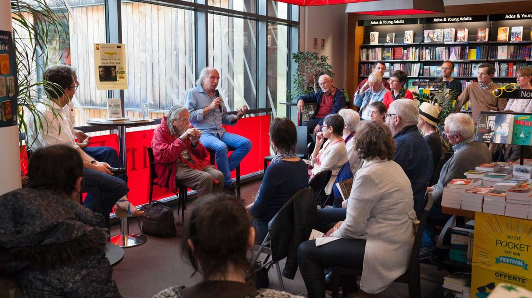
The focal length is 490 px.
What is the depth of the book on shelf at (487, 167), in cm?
365.8
